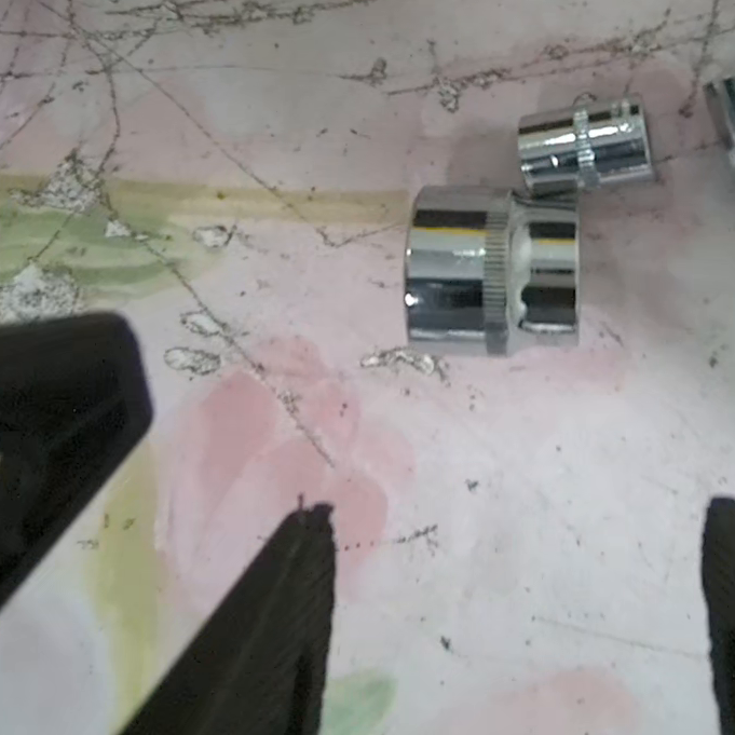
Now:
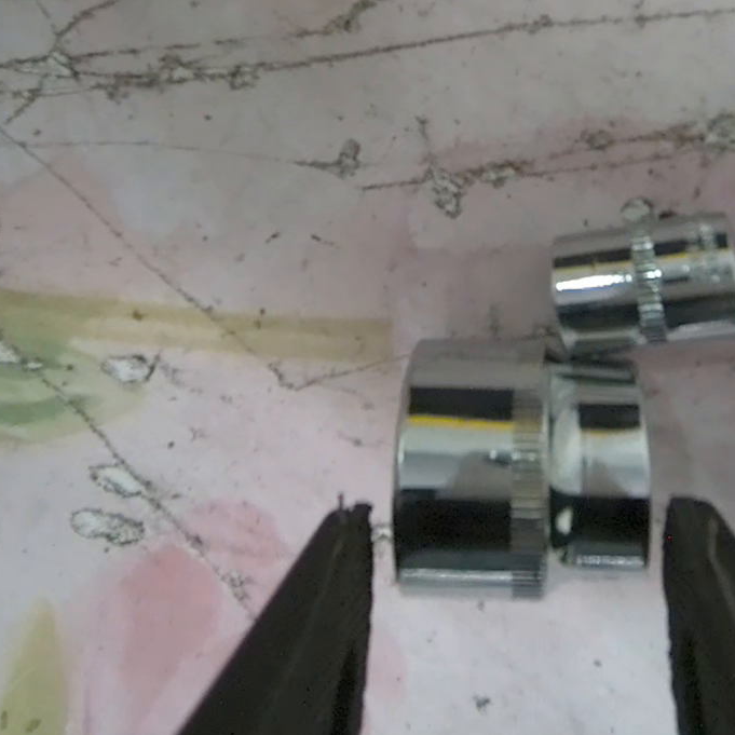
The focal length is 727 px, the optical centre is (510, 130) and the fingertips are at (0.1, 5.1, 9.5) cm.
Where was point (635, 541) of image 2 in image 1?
[567, 311]
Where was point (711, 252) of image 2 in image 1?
[627, 117]
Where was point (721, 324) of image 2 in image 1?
[636, 169]
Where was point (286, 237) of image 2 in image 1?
[332, 132]
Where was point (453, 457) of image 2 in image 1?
[442, 253]
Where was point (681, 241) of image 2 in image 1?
[607, 112]
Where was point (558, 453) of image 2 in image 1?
[515, 254]
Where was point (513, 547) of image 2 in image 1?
[485, 316]
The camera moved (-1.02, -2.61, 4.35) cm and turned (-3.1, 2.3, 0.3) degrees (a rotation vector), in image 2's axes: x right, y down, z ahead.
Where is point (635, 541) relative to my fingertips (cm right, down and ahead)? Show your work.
In image 1: (567, 311)
Lens distortion: small
Without the rotation = (567, 311) rotated by (3.1, -2.3, -0.3) degrees = (538, 269)
Shift in y = 269 - 541 = -272 px
Pixels from centre = 269 - 130 = 139 px
Depth = (focal length × move down - pixels from centre × move ahead) / shift = (727 × (-2.61) - 139 × 4.35) / (-272) = (-1897.47 - 604.65) / (-272) = -2502.12 / (-272) = 9.2 cm
Right of the camera ≈ 1.6 cm
Down from the camera ≈ 4.8 cm
From the fingertips = (right, down, depth) - fingertips = (1.6, 4.8, 9.2) - (0.1, 5.1, 9.5) = (1.5, -0.3, -0.3) cm
Between the fingers? yes
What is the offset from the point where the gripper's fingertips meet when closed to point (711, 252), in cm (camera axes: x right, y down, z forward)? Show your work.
In image 1: (627, 117)
Lens distortion: small
Without the rotation = (627, 117) rotated by (3.1, -2.3, -0.3) degrees = (597, 77)
Shift in y = 77 - 252 = -175 px
Pixels from centre = 77 - 130 = -53 px
Depth = (focal length × move down - pixels from centre × move ahead) / shift = (727 × (-2.61) - (-53) × 4.35) / (-175) = (-1897.47 - (-230.55)) / (-175) = -1666.92 / (-175) = 9.5 cm
Right of the camera = (x - centre x) × depth / focal length = (711 - 510) × 9.5 / 727 = 2.6 cm
Down from the camera = (y - centre y) × depth / focal length = (252 - 130) × 9.5 / 727 = 1.6 cm
From the fingertips = (right, down, depth) - fingertips = (2.6, 1.6, 9.5) - (0.1, 5.1, 9.5) = (2.5, -3.5, 0.0) cm
Between the fingers? no
